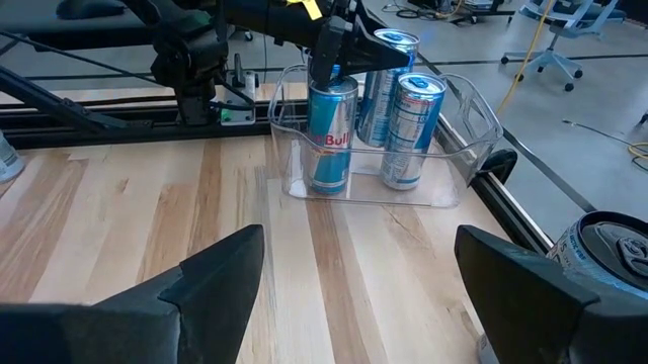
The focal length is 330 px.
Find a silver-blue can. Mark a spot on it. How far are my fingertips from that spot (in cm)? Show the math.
Where the fingertips would meet: pixel (360, 240), depth: about 10.9 cm
Silver-blue can: pixel (421, 86), depth: about 34.8 cm
Forward = object depth - fingertip depth = 34.8 - 10.9 = 23.9 cm
Right of the fingertips: about 8.8 cm
Down from the fingertips: about -12.3 cm
Distance = sqrt(forward^2 + right^2 + down^2) = sqrt(23.9^2 + 8.8^2 + (-12.3)^2) = 28.3 cm
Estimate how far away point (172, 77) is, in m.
0.426
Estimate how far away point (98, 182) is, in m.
0.412
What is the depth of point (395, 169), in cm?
40.0
